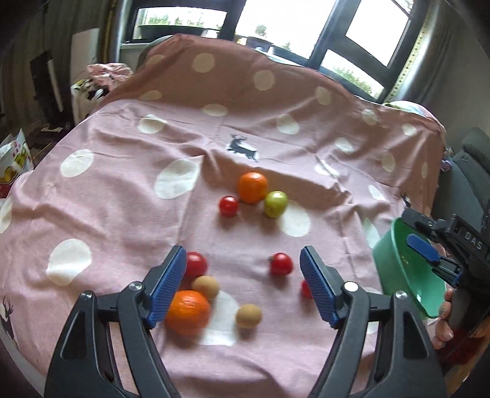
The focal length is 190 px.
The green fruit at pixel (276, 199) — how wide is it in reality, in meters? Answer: 0.033 metres
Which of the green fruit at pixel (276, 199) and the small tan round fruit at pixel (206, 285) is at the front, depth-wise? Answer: The small tan round fruit
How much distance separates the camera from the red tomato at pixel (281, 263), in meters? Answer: 0.200 metres
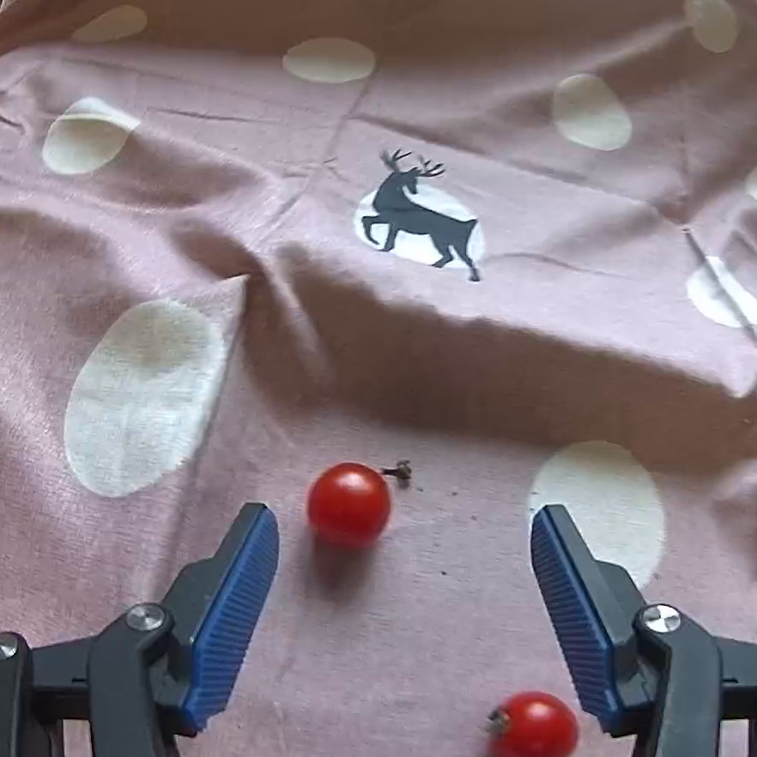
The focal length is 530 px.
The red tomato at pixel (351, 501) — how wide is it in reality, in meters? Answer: 0.025 metres
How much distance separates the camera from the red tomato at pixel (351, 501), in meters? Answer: 0.156 metres
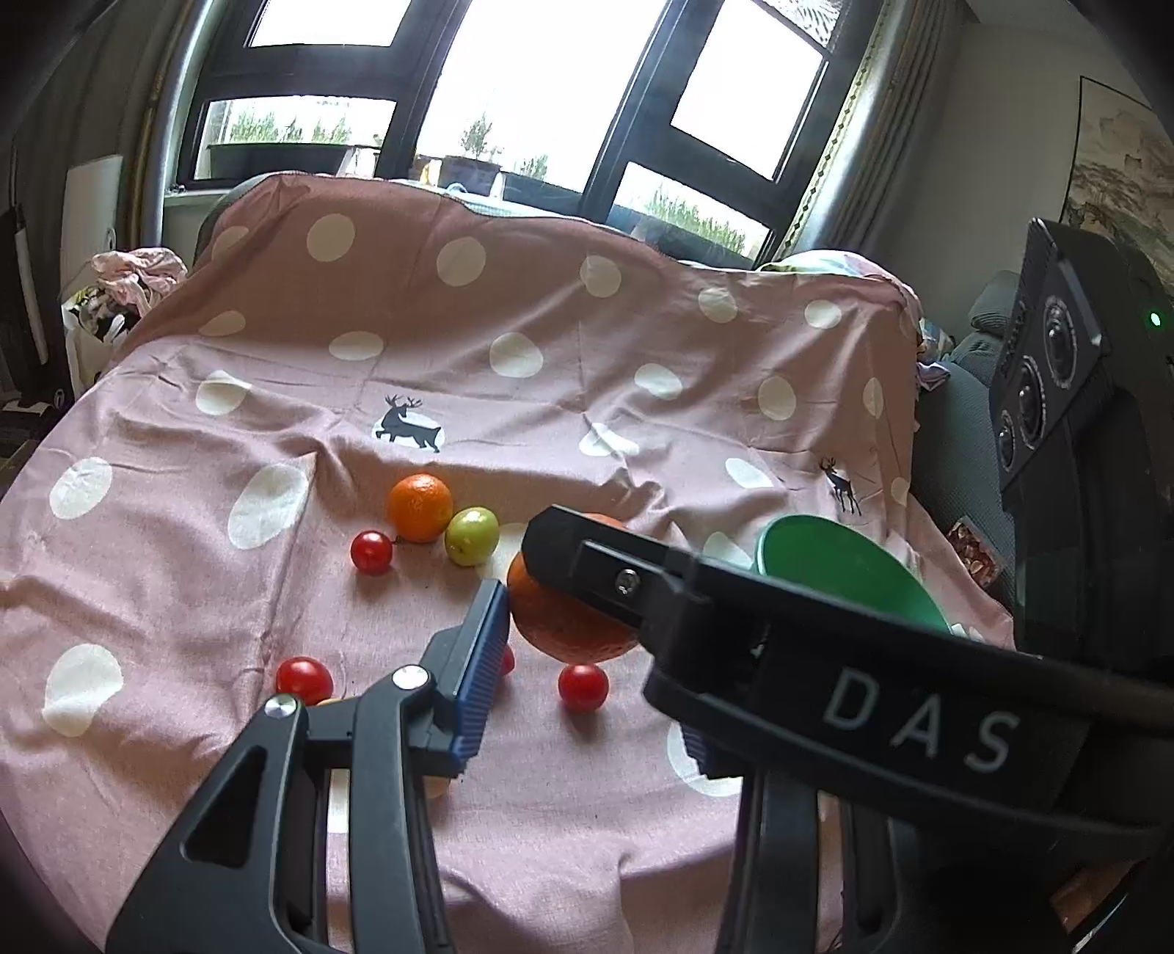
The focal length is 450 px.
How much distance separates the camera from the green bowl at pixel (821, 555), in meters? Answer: 0.344 metres
